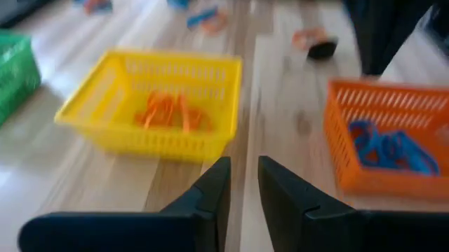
**which is closer to the gripper's fingertips, the green basket @ <19, 71> or the yellow basket @ <131, 73>? give the object's name. Format: JSON**
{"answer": "yellow basket"}

**To bring the green basket @ <19, 71> to the orange basket @ <407, 109>, is the motion to the right or to the left in the image? Format: JSON**
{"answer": "right"}

**In the image, does the orange basket @ <407, 109> appear up or down from the green basket @ <19, 71>? Format: JSON**
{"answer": "down"}

